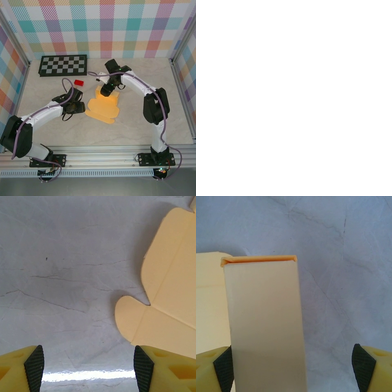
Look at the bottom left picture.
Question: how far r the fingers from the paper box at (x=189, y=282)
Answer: Roughly 13.6 centimeters.

